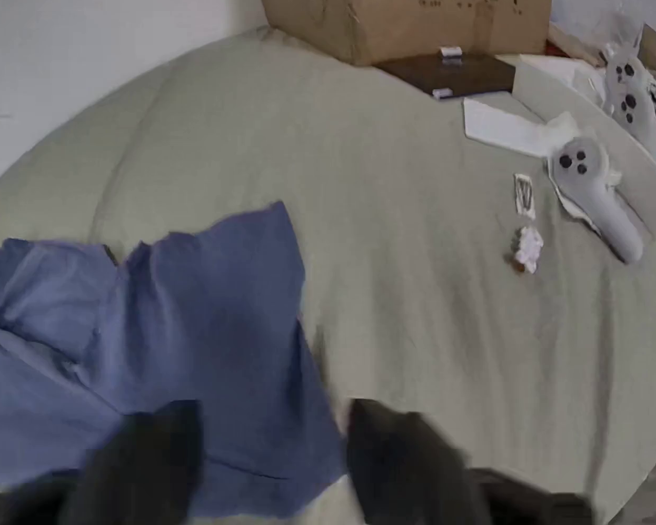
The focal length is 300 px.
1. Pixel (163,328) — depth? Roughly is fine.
19 cm
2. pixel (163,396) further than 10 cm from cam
yes
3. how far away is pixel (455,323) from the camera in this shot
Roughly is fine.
19 cm
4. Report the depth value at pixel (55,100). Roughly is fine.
59 cm
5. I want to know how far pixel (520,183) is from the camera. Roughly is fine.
25 cm
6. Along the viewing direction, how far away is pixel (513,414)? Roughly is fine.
15 cm
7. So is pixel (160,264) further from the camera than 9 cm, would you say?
yes
